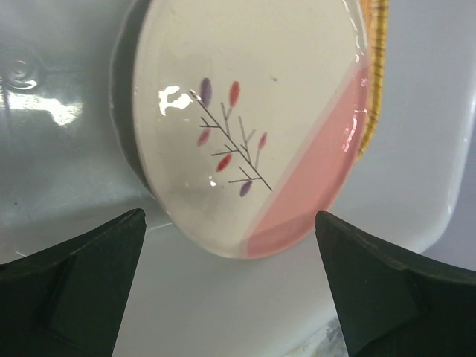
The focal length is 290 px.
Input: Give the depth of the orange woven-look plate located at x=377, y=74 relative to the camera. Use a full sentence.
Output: Seen from the camera, the orange woven-look plate located at x=377, y=74 lies at a depth of 261 mm.
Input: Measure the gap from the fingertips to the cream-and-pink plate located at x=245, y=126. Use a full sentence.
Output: The gap between the jaw tips and the cream-and-pink plate located at x=245, y=126 is about 62 mm.
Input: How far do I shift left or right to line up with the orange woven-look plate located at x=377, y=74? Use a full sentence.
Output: Compared with the fingertips, the orange woven-look plate located at x=377, y=74 sits off to the side by 131 mm right.
